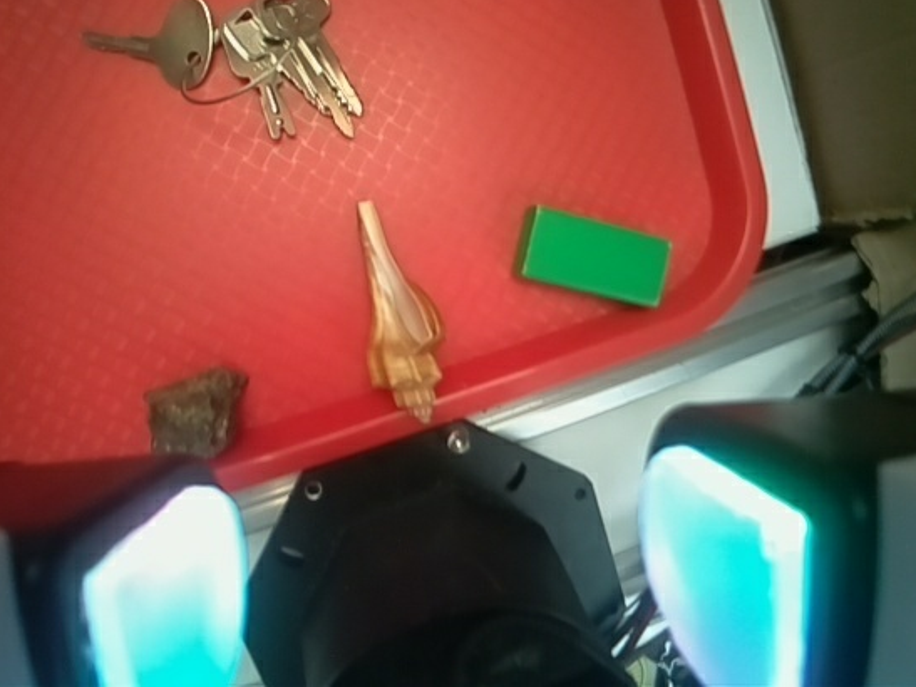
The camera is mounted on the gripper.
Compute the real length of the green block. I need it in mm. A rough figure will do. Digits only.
63
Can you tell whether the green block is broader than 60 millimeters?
nope
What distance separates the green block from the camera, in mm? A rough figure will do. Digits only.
223
